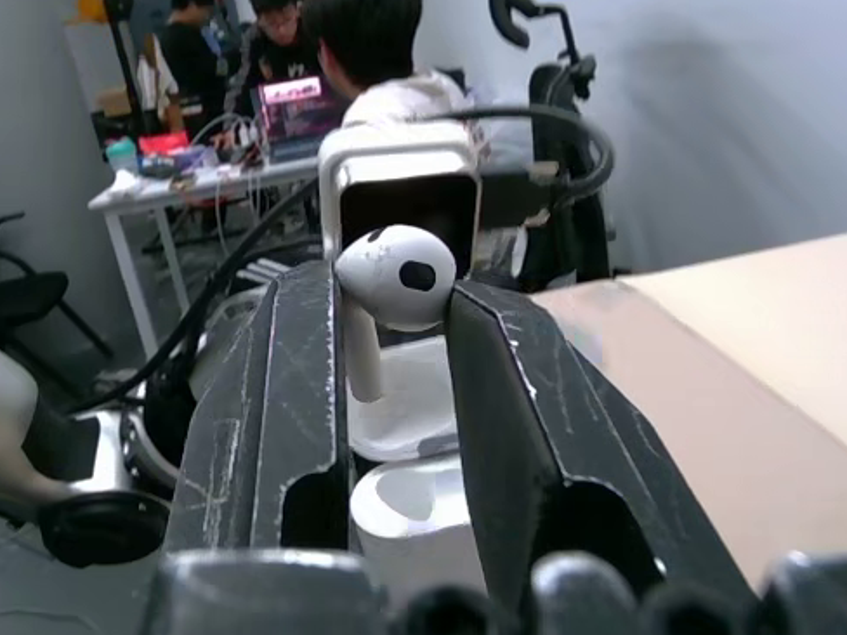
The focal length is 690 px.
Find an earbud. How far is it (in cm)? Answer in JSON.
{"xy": [396, 269], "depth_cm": 9.7}
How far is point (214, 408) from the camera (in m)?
0.067
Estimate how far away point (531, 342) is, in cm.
7.5
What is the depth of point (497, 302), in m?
0.087
